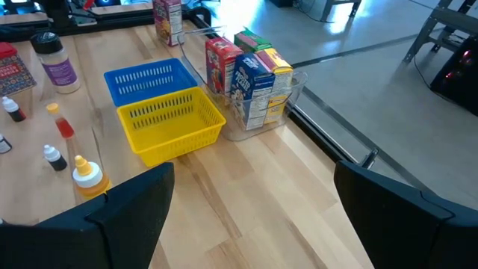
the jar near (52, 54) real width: 47 mm
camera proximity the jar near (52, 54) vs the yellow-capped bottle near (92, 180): the yellow-capped bottle
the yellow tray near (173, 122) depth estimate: 468 mm
